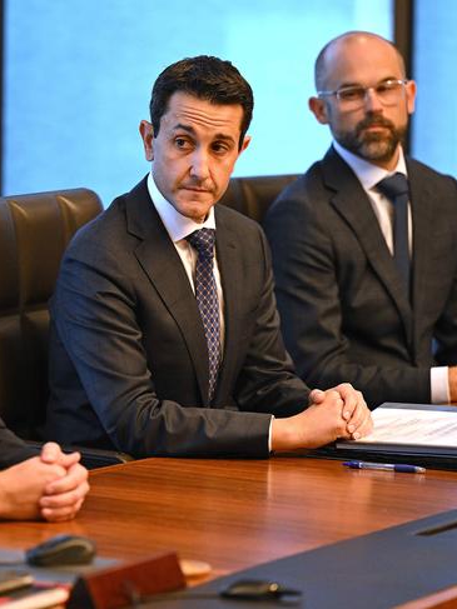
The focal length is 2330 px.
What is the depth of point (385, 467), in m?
4.578
